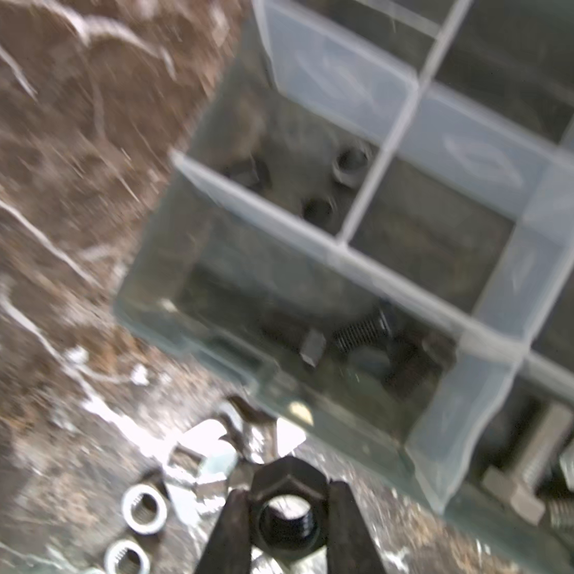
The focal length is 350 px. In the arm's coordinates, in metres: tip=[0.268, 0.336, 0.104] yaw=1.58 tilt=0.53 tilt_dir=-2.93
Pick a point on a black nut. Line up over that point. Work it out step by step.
Black nut: at (288, 533)
Where the gripper would land: (285, 507)
Gap right in the image ≈ 0.002 m
Gap up in the image ≈ -0.003 m
Image right, in the arm's axes = (cos(yaw), sin(yaw)) = (cos(1.58), sin(1.58)) = (-0.009, 1.000)
Image up, in the arm's axes = (-sin(yaw), cos(yaw)) = (-1.000, -0.009)
Move = gap right · image right + gap up · image up = 0.002 · (-0.009, 1.000) + (-0.003) · (-1.000, -0.009) = (0.003, 0.002) m
Target = tip + move = (0.268, 0.336) + (0.003, 0.002) = (0.271, 0.338) m
Length of the move = √(0.003² + 0.002²) = 0.004 m
Already lined up (within 0.02 m)? 0.004 < 0.02, so yes
